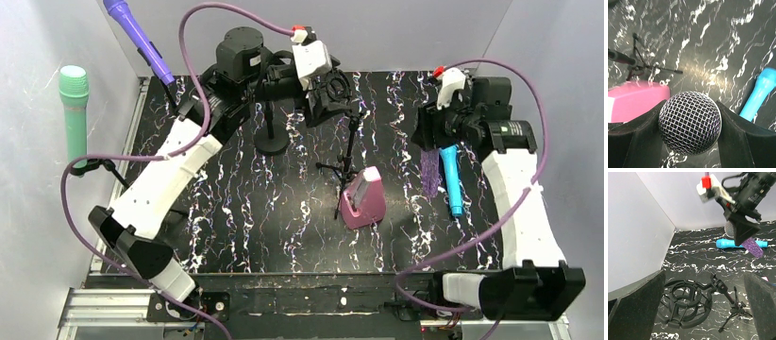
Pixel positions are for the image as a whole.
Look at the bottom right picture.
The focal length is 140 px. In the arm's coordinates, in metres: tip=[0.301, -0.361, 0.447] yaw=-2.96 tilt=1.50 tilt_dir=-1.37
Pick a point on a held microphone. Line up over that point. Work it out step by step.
Held microphone: pixel (752, 247)
Where the gripper would land: (747, 329)
Gap right in the image ≈ 0.069 m
Gap up in the image ≈ 0.186 m
Image right, in the arm's axes = (cos(yaw), sin(yaw)) = (cos(-2.96), sin(-2.96)) = (-0.984, -0.181)
Image up, in the arm's axes = (-sin(yaw), cos(yaw)) = (0.181, -0.984)
Move = gap right × image right + gap up × image up = 0.069 × (-0.984, -0.181) + 0.186 × (0.181, -0.984) = (-0.034, -0.196) m
Goal = tip + move = (0.301, -0.361) + (-0.034, -0.196) = (0.267, -0.557) m
Length of the move = √((-0.034)² + (-0.196)²) = 0.199 m
Lined up already (within 0.02 m)? 0.199 ≥ 0.02, so no
